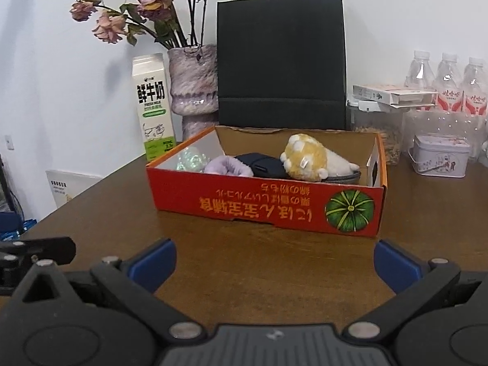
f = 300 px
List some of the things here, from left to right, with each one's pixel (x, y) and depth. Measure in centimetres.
1. dried pink rose: [81, 10], 52.1 cm
2. dried pink rose: [109, 29], 48.4 cm
3. milk carton: [152, 100], 59.7 cm
4. flower vase: [192, 70], 58.3 cm
5. purple scrunchie: [224, 165], 44.4 cm
6. yellow white plush toy: [304, 158], 39.9 cm
7. red cardboard box: [352, 210], 34.7 cm
8. clear plastic container: [388, 121], 53.1 cm
9. clear plastic bottle: [420, 76], 55.4 cm
10. clear plastic bottle: [447, 83], 54.5 cm

